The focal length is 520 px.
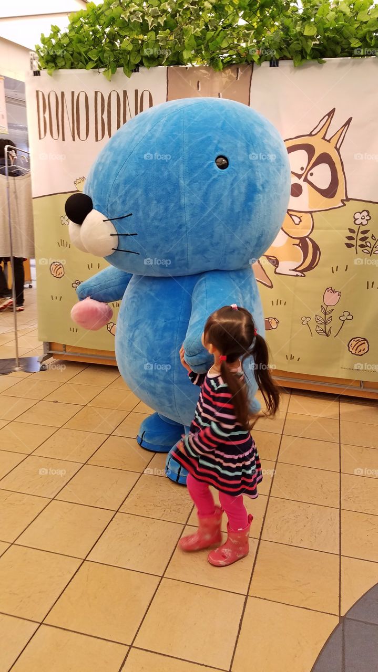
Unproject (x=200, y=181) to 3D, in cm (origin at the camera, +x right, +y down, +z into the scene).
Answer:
(4, -58, 195)

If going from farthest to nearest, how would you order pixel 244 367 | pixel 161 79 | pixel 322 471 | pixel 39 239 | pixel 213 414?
pixel 39 239, pixel 161 79, pixel 322 471, pixel 244 367, pixel 213 414

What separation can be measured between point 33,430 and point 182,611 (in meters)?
1.56

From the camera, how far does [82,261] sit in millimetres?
3793

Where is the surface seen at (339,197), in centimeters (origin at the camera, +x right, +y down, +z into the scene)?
(92, -85, 319)

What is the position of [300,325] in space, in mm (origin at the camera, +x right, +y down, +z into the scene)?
(741, -71, 3459)

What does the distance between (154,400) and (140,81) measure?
6.88ft

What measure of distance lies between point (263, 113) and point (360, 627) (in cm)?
270

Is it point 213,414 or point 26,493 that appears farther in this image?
point 26,493

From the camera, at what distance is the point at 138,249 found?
2.08m

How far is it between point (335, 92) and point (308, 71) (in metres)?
0.20

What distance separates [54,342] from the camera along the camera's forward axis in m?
4.12

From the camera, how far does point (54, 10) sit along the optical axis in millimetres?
5625

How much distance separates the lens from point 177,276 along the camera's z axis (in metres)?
2.23

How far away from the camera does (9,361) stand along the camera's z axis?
420 cm

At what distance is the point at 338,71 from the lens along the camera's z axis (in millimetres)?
2982

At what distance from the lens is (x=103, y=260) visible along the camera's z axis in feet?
12.1

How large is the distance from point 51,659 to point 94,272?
8.65 feet

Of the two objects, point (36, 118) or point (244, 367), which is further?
point (36, 118)

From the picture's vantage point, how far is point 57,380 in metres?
3.86

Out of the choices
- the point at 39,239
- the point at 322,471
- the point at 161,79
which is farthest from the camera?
the point at 39,239

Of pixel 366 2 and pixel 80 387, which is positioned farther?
pixel 80 387

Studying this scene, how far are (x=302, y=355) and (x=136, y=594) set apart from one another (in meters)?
2.04
